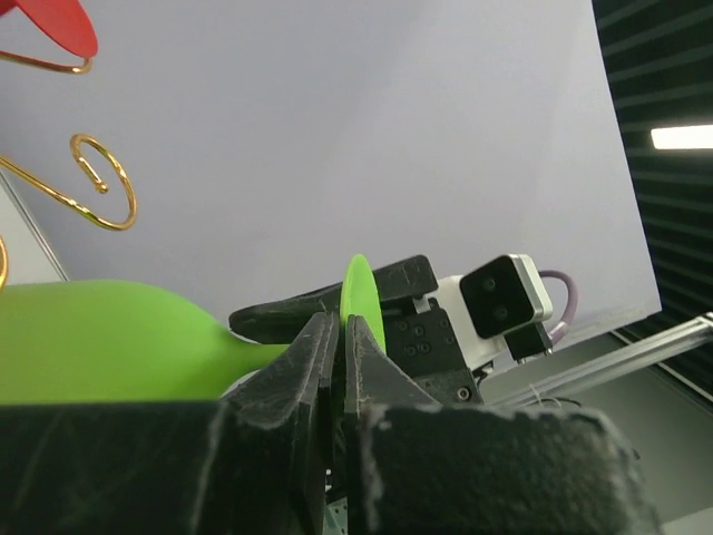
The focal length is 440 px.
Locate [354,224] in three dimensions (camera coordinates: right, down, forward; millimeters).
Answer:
(-11, -83, 768)

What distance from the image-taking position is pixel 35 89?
0.654 metres

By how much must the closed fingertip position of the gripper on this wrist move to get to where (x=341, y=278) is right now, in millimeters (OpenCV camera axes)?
(-31, -5, 645)

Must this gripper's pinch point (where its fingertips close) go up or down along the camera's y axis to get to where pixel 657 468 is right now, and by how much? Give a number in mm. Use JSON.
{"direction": "down", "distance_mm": 1124}

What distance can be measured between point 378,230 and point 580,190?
1.247ft

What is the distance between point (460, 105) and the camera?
2.388 feet

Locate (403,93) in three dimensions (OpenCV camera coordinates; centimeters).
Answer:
(7.0, -29.3, 71.2)

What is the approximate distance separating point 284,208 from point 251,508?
723 mm

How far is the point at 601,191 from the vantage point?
79.7cm

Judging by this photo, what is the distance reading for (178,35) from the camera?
2.136 feet

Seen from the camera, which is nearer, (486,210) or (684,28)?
(486,210)

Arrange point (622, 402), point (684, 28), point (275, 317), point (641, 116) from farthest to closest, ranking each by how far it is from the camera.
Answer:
point (622, 402), point (641, 116), point (684, 28), point (275, 317)

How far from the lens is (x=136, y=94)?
66.9 centimetres

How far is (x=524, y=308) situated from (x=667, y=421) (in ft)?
10.594

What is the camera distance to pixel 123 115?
0.675 metres

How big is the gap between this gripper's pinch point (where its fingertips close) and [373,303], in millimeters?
47

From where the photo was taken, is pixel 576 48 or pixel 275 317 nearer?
pixel 275 317

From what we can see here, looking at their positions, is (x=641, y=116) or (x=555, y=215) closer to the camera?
(x=555, y=215)

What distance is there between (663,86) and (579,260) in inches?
85.59

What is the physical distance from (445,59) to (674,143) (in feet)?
7.661

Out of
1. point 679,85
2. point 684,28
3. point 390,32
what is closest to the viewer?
point 390,32

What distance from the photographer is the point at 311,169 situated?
2.403 ft

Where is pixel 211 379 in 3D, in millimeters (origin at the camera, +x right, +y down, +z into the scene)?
(-56, 40, 163)

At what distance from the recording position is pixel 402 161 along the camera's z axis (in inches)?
29.35

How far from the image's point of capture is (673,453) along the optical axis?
2.550 metres

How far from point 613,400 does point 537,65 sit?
2.949 meters

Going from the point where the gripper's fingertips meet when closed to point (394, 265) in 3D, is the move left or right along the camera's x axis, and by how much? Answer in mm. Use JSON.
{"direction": "right", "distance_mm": 23}
